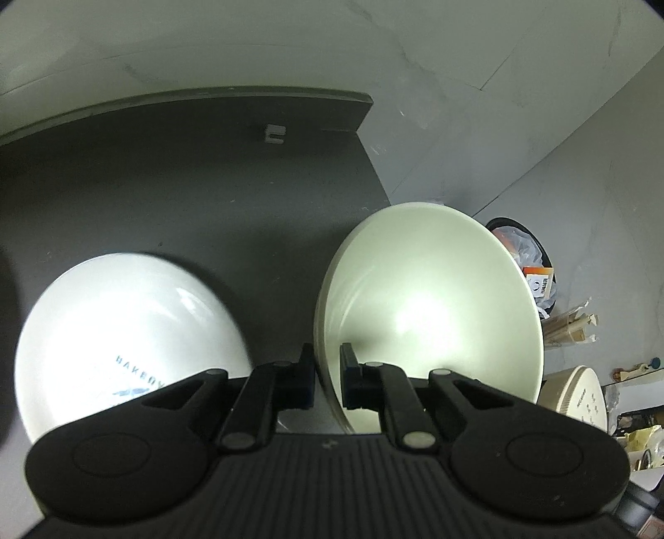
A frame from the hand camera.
I'm trying to figure out how much farther back the spot at pixel x=359, y=148 is than the spot at pixel x=159, y=214. Any idea? In metres, please. Tell me briefly.
Answer: Estimated 0.103 metres.
please estimate depth for the spot at pixel x=296, y=48
In metres, please. Tell me briefly.
Answer: Maybe 0.219 metres.
What's the z-distance of the spot at pixel x=195, y=466 from the camera? In metres, please. Tell me briefly.
Answer: Looks like 0.047 metres.
Please determine whether the spot at pixel x=377, y=306 is closer to the camera than the spot at pixel x=559, y=168. (Y/N)
Answer: Y
Along the viewing direction, how far away is the spot at pixel x=545, y=309? In metres, please. Tell me briefly.
Answer: About 0.500 metres.
